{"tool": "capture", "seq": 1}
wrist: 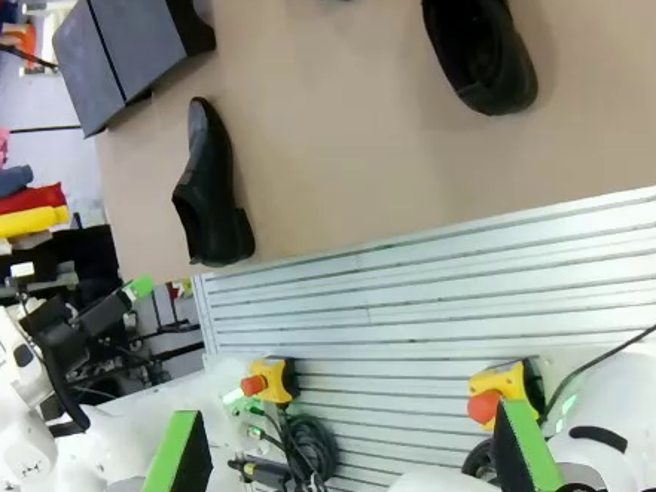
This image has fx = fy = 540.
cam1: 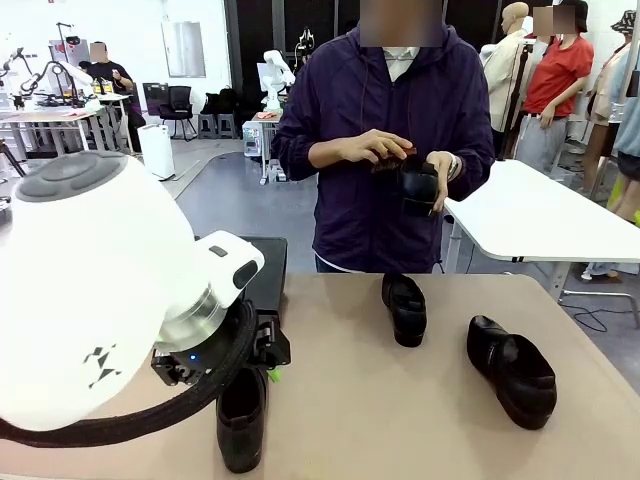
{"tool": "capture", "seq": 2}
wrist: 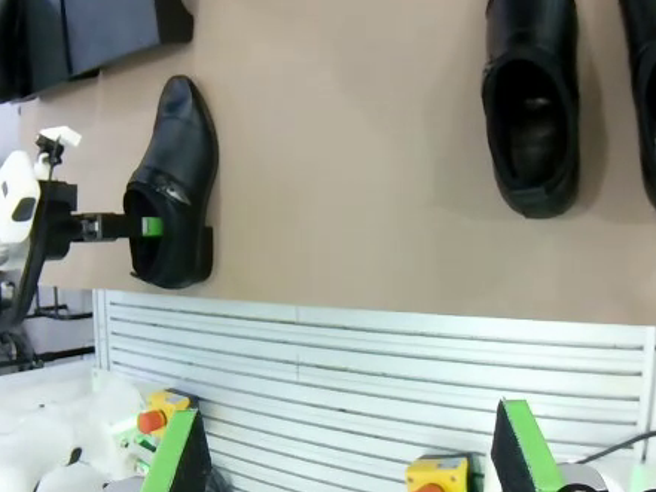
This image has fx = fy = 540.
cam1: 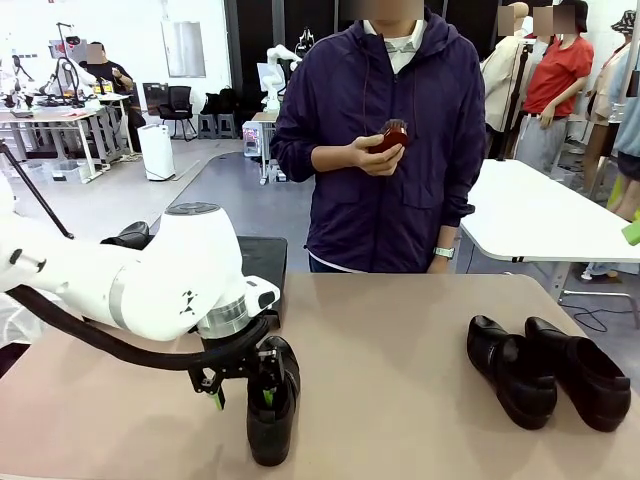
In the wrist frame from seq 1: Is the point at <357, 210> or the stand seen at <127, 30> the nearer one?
point at <357, 210>

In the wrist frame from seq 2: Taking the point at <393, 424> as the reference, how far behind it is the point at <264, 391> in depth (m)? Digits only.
0.12

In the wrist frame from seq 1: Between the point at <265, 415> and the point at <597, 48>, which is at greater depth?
point at <265, 415>

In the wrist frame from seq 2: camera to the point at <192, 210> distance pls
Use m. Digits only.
0.63

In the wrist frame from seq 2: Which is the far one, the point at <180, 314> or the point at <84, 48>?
point at <180, 314>

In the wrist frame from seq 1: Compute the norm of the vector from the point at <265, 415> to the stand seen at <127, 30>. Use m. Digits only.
0.78

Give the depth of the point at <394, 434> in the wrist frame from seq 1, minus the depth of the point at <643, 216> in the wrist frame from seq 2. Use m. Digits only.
0.46

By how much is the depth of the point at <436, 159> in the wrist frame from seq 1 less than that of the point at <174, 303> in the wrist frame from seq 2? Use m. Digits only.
0.34

